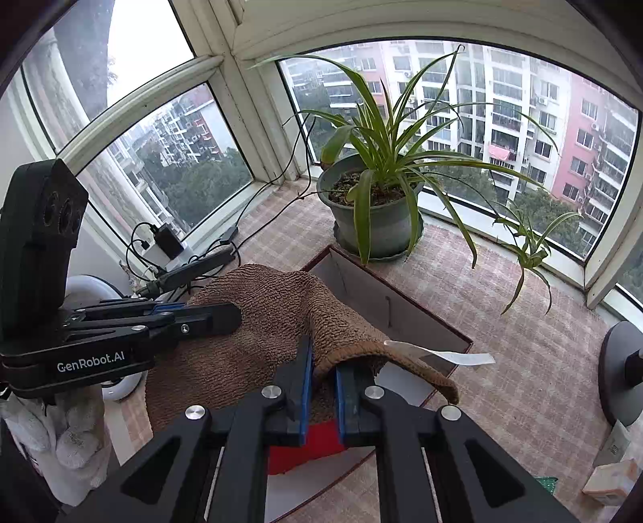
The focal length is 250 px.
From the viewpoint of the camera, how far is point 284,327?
0.436ft

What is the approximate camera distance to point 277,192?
0.58 m

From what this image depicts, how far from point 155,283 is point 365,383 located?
0.42m

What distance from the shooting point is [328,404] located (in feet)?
0.37

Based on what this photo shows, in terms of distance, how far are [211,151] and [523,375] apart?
0.71 meters

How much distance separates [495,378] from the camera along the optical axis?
22.9 centimetres

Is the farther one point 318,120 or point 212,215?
point 212,215

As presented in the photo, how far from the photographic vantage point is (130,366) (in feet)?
0.25

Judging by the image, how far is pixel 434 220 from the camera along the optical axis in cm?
39.6

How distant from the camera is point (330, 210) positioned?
19.09 inches

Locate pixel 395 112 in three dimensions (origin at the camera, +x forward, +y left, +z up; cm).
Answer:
(25.1, -9.2, 20.9)

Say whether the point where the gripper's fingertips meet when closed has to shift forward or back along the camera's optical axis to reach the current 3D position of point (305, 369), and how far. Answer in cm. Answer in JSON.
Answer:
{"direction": "back", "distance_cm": 3.6}

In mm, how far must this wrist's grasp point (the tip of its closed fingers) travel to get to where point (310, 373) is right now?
36

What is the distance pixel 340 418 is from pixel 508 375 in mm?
281

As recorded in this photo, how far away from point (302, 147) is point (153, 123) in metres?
0.35

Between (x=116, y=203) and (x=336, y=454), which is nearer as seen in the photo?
(x=336, y=454)

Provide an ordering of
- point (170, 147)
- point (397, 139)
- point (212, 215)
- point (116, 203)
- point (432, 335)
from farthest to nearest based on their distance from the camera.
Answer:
point (212, 215)
point (170, 147)
point (116, 203)
point (397, 139)
point (432, 335)

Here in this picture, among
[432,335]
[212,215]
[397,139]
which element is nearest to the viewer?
[432,335]

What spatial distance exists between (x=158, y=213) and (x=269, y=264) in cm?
30.3

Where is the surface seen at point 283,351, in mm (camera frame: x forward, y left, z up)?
(125, 20, -38)

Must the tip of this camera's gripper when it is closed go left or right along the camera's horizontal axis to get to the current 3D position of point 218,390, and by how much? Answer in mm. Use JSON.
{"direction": "left", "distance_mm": 61}

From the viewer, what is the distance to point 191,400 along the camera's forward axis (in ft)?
0.40

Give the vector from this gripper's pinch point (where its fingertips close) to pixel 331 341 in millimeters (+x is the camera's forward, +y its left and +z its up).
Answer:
(-26, -3, 10)

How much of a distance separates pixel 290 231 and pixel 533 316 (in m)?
0.45

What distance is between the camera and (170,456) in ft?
0.16

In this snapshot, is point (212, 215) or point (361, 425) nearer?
point (361, 425)

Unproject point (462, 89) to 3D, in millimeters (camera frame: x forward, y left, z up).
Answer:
(214, -185, 250)
